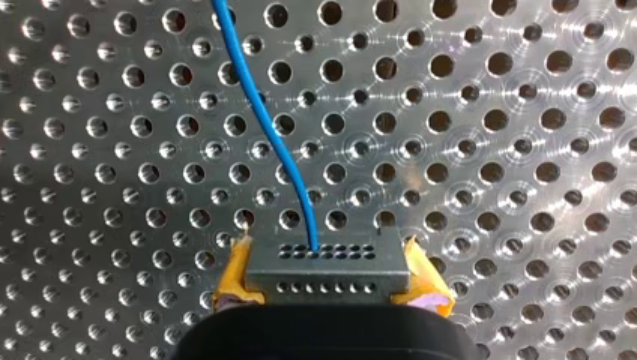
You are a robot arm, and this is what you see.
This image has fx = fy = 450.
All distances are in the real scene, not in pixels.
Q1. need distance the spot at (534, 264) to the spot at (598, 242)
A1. 2.5 centimeters

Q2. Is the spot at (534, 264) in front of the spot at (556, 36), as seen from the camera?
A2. No

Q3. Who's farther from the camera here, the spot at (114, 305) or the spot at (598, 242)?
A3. The spot at (114, 305)

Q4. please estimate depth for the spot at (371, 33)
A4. 16.6 centimeters

